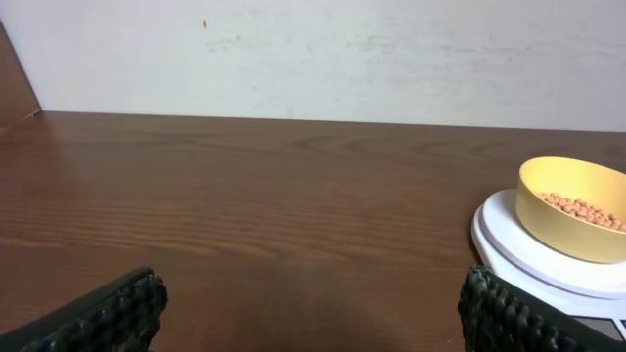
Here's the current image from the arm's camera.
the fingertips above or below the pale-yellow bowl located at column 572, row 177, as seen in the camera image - below
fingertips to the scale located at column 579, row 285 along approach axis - 12.2 centimeters
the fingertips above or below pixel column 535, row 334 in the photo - above
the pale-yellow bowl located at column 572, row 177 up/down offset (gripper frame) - 7.3 centimeters down
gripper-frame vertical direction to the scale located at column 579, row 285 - down
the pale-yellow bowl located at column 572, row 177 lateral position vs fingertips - 26.9 centimeters to the right
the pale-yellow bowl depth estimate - 32.8 centimeters
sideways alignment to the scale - 21.7 centimeters to the right
